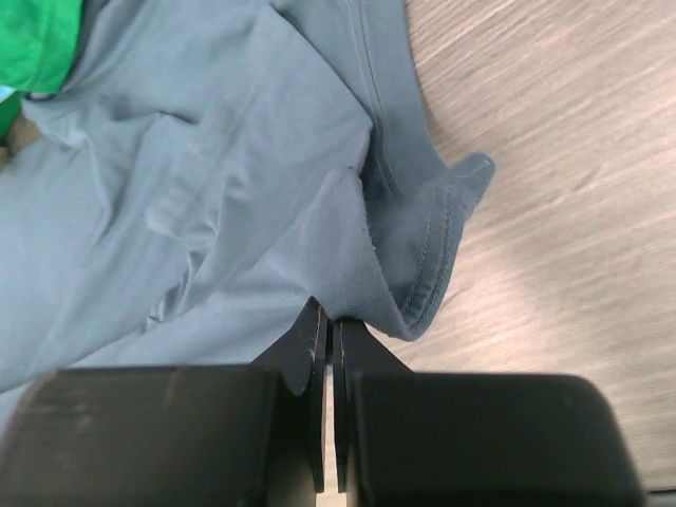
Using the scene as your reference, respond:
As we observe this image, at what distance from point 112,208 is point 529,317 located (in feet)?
1.130

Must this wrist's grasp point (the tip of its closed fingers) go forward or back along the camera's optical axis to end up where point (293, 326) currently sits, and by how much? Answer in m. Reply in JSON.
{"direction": "back", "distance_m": 0.042}

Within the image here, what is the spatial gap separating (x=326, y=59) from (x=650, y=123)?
0.177 m

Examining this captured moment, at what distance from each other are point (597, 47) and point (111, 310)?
1.438ft

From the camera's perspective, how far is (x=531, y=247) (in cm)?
23.5

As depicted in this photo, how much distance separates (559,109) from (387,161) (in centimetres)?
9.6

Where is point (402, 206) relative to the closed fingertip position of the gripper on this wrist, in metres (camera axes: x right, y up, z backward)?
(0.041, 0.046, -0.101)

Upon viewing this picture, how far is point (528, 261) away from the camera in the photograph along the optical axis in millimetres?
238

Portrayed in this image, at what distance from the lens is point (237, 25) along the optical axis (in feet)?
0.879

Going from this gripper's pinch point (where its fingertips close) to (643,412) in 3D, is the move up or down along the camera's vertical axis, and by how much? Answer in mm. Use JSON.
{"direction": "down", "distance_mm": 73}

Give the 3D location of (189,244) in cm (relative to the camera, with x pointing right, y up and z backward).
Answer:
(-12.3, 0.7, -33.7)

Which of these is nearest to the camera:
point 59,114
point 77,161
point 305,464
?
point 305,464

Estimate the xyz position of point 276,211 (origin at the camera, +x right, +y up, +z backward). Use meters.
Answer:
(-0.045, 0.029, -0.296)

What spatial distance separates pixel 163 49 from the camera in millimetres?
293

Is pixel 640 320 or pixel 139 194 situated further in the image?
pixel 139 194

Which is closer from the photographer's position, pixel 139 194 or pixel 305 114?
pixel 305 114

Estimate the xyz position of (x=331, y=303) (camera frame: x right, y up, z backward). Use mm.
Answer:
(-3, -16, -128)

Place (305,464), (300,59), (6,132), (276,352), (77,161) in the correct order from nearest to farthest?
(305,464), (276,352), (300,59), (77,161), (6,132)

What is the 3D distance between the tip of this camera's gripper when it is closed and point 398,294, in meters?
0.079

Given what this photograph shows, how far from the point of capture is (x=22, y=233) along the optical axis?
1.446ft

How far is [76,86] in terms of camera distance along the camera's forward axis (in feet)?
1.048

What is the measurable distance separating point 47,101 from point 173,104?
115mm

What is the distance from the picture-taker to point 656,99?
0.194 metres

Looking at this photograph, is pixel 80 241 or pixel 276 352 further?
pixel 80 241

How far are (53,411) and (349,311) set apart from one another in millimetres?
92

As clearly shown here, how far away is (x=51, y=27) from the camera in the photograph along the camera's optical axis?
0.917ft

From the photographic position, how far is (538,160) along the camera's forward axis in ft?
0.727
